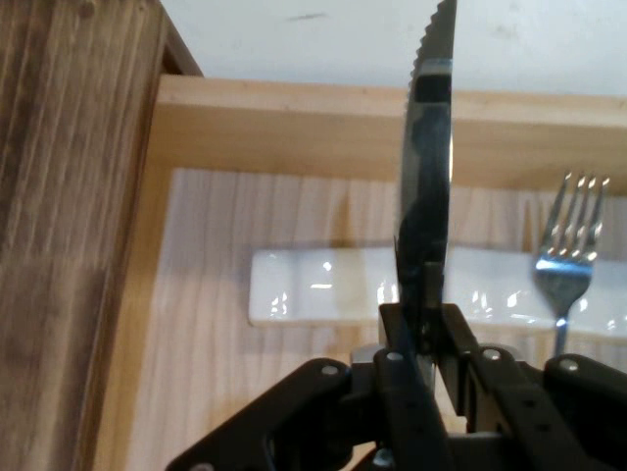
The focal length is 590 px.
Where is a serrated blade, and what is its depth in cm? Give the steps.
Location: (427, 142)
Edges: (401, 168), (450, 170)
Size in pixels = sqrt((450 - 401)^2 + (170 - 168)^2) = 49 px
Actual size ≈ 1.3 cm
Distance from the camera = focal length * actual size / size in pixels = 590 * 1.3 / 49 = 15.7 cm
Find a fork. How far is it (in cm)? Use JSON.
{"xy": [566, 257], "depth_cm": 32.7}
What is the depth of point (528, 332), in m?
0.34
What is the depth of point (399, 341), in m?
0.15
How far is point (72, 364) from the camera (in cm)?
25.4
